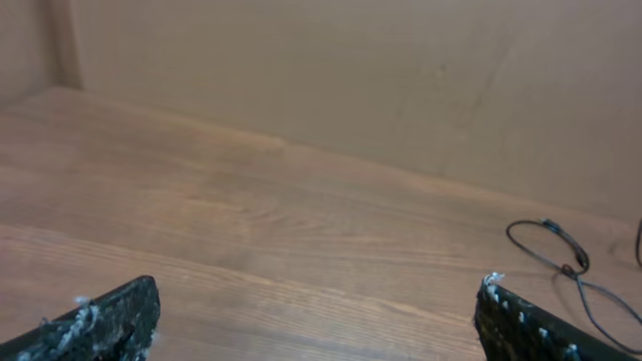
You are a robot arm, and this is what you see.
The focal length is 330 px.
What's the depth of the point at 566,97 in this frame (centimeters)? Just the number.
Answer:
64.7
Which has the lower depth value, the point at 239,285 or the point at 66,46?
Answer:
point at 239,285
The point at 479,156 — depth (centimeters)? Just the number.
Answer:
73.0
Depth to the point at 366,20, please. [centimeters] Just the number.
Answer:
59.1
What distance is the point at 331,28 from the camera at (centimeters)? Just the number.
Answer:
60.1
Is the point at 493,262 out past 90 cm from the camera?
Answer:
No.
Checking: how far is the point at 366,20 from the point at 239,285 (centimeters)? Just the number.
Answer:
49.7
